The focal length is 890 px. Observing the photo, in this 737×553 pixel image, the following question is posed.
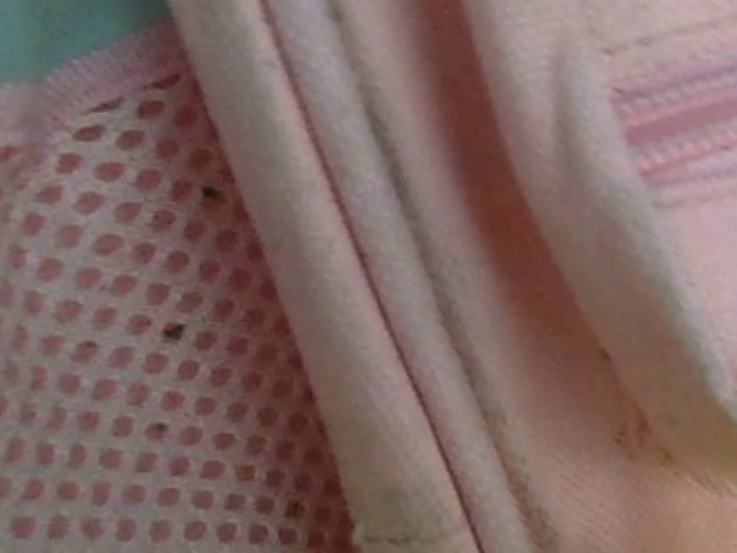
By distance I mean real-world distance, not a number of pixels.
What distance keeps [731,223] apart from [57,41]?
59 millimetres

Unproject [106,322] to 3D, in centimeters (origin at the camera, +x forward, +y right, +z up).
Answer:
(7.7, -2.2, -0.4)

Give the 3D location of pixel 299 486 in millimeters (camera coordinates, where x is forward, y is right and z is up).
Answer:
(83, -6, -20)

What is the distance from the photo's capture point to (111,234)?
0.076m

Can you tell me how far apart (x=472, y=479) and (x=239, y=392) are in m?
0.022

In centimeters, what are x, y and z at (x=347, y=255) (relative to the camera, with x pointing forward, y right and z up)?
(7.1, -0.2, 0.2)

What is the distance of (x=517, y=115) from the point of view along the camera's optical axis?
0.073 meters

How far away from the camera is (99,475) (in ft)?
0.250

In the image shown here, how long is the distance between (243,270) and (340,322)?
0.012 meters

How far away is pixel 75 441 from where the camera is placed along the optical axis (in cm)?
7.5

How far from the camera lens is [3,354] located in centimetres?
7.2

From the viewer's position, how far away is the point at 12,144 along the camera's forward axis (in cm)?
7.0

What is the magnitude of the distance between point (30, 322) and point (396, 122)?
0.109 ft

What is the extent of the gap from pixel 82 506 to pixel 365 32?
44 mm

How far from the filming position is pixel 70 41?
0.071 metres

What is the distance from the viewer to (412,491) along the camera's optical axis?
0.073m

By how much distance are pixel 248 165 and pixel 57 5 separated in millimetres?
19

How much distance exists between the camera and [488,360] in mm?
74
